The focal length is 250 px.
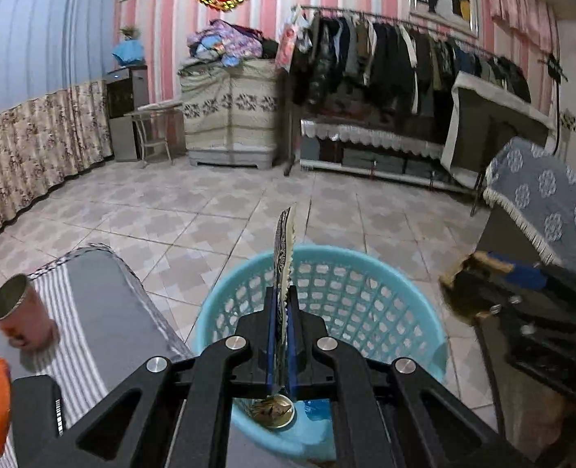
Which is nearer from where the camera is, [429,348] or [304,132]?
[429,348]

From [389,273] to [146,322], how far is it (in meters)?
0.288

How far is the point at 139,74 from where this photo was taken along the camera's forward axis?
1839 millimetres

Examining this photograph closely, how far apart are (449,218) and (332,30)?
1526 millimetres

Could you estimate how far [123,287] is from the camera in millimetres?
266

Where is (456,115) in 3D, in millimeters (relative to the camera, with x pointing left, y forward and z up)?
(-1169, 1312, 812)

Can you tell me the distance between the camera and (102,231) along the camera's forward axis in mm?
1158

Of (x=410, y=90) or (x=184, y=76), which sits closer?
(x=410, y=90)

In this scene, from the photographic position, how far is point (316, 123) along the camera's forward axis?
1.746 metres

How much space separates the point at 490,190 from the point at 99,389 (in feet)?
3.474

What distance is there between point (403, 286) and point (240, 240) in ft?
3.150

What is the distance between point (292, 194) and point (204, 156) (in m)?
0.873

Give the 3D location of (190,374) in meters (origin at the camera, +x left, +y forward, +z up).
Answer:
(0.030, 0.065, -0.044)

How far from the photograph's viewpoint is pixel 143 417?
4.1cm

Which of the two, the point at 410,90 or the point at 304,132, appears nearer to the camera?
the point at 410,90

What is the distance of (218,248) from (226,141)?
3.503 ft

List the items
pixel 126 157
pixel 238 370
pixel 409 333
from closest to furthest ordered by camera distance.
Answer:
pixel 238 370
pixel 409 333
pixel 126 157

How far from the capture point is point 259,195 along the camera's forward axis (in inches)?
62.04

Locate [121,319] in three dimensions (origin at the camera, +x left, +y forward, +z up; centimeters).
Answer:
(18.3, 22.5, -9.5)

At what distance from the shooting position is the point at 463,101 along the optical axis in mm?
1218

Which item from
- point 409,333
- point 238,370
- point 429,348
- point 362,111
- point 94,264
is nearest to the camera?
point 238,370

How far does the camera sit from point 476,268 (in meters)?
0.129

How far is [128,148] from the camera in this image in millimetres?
2142
